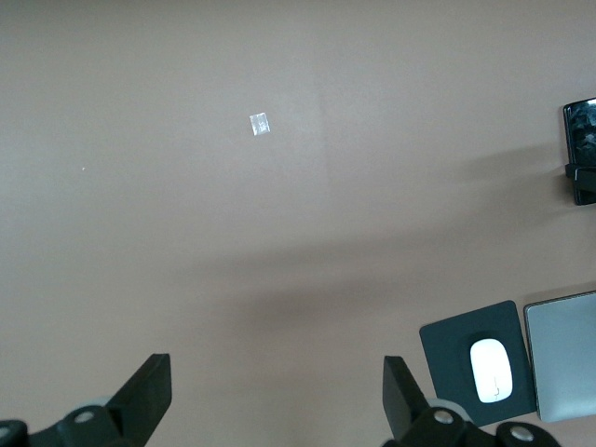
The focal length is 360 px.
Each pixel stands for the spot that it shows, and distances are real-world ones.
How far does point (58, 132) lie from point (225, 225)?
0.288 m

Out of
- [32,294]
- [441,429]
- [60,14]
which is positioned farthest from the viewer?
[32,294]

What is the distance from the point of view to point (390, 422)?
0.135 m

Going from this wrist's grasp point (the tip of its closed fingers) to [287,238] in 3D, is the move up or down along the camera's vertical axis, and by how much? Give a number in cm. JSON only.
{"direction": "up", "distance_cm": 4.5}

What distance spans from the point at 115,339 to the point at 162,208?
235mm

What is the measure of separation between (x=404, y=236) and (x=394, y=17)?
1.056ft

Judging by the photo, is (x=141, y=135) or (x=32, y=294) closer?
(x=141, y=135)

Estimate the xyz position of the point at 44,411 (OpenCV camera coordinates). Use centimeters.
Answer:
(-43.5, 31.1, 60.7)

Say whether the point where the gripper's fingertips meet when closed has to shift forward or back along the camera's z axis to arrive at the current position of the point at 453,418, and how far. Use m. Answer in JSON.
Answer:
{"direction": "back", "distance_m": 0.062}

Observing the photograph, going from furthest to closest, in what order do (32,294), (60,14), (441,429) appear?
(32,294) → (60,14) → (441,429)

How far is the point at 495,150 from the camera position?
546 millimetres

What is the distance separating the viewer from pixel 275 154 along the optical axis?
1.797 feet

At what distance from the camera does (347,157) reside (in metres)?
0.548

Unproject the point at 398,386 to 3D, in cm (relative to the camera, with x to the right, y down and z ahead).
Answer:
(3.4, 5.5, 12.4)

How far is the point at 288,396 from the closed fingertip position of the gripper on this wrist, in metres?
0.493

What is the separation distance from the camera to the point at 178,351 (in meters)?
0.593

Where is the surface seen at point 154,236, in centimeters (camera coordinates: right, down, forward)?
(-23.1, 1.3, 56.5)

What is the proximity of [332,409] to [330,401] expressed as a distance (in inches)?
0.58

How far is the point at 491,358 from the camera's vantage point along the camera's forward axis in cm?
57.8

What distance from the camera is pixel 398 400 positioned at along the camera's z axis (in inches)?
4.88

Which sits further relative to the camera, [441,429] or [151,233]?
[151,233]

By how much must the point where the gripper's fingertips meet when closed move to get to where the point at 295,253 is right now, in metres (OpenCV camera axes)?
(0.002, -0.021, 0.405)

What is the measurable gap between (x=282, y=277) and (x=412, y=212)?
227mm

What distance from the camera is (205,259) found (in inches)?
22.47

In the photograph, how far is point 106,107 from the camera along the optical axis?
21.10 inches

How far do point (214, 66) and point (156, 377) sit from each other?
19.46 inches

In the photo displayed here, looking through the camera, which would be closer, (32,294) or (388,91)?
(388,91)
